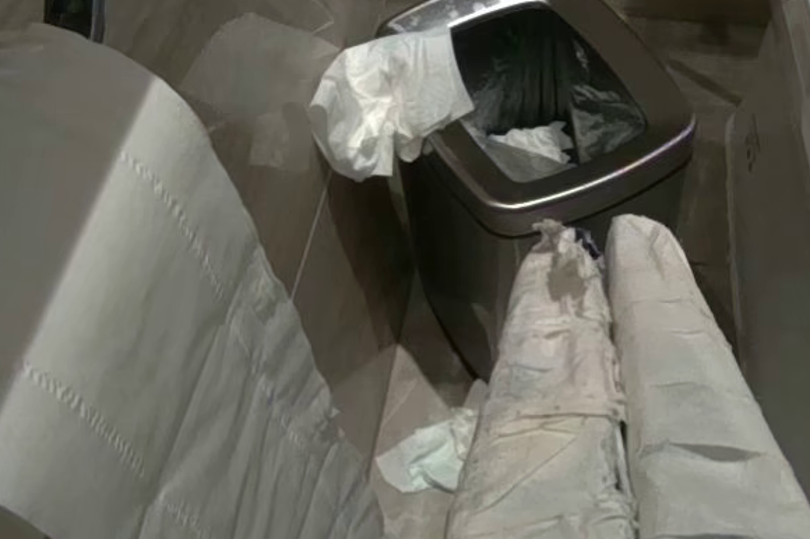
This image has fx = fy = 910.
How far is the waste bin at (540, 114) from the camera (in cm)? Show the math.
True size ~ 21.6 cm
Endpoints: (410, 220), (636, 37)
Apparent size = sqrt((636 - 410)**2 + (220 - 37)**2) = 291 px
Distance = focal length * true size / apparent size = 910 * 21.6 / 291 = 67.5 cm
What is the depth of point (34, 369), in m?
0.167
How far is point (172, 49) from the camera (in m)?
0.380
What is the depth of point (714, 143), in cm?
99.5
